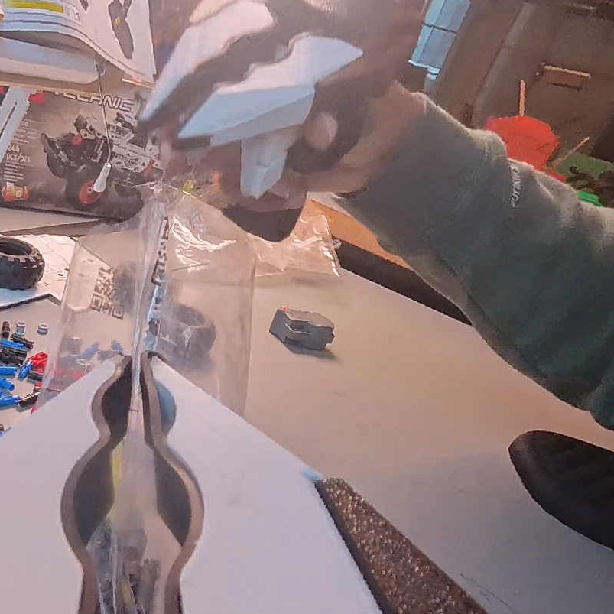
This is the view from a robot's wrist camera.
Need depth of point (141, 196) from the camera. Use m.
That's 0.722 m.
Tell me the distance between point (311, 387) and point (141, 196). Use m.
Roughly 0.348 m.
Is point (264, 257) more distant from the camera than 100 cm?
No
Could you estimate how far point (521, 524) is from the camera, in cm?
43.1 cm or so.
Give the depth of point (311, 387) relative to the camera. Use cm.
It's about 50.5 cm away.
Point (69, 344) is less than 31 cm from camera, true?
Yes
